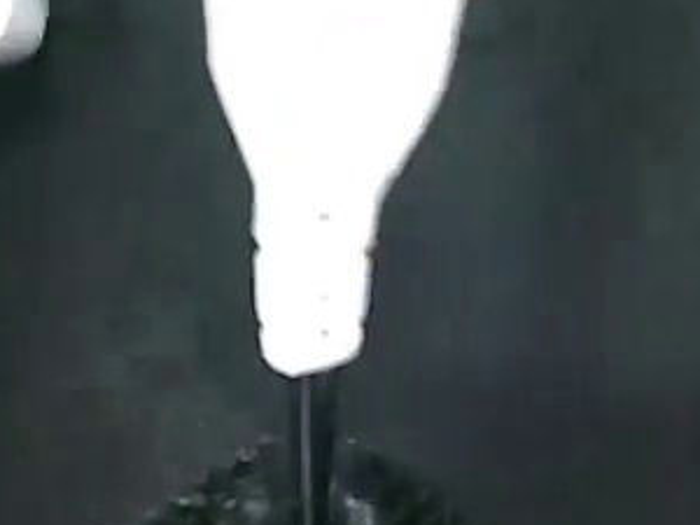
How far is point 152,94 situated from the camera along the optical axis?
0.491 ft

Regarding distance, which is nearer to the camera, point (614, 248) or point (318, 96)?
point (318, 96)

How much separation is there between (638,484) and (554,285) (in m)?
0.037

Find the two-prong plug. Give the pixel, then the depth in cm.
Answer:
(337, 50), 10.8 cm

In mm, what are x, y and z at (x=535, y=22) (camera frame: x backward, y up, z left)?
(-148, 33, -26)

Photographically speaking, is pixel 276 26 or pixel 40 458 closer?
pixel 276 26

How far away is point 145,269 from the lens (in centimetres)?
15.6

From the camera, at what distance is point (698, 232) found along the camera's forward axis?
0.511 ft

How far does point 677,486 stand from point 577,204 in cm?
5.0

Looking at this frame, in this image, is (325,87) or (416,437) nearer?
(325,87)

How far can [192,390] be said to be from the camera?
16.1 cm

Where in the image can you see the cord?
(304, 395)

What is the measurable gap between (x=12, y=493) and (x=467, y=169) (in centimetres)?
8.6

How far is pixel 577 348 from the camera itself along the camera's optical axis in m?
0.160

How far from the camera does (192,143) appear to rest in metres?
0.152

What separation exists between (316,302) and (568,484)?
7.3 centimetres

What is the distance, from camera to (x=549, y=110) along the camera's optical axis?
151 millimetres

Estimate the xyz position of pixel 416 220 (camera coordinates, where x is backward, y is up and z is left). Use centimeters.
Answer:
(-15.5, 0.6, -1.0)

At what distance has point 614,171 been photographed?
153 mm
